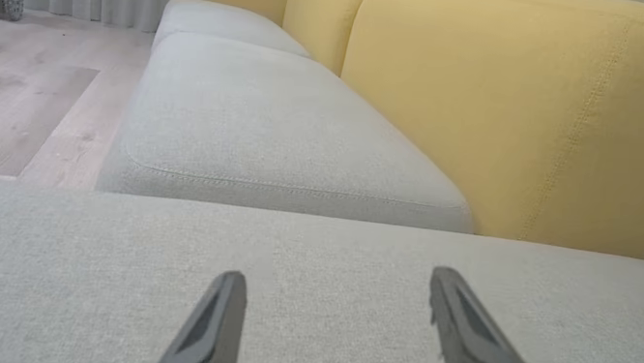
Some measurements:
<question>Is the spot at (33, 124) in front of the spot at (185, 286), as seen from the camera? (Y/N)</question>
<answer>N.</answer>
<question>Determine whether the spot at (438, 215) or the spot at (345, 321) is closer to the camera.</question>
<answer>Pretty sure it's the spot at (345, 321).</answer>
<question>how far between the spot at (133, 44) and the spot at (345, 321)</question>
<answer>Roughly 121.2 inches.</answer>
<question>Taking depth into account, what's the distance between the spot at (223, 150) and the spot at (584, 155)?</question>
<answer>Around 20.2 inches, point to point.</answer>
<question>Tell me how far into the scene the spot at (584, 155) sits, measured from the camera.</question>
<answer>Approximately 26.7 inches.</answer>
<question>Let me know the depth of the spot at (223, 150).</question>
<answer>Its depth is about 26.1 inches.</answer>
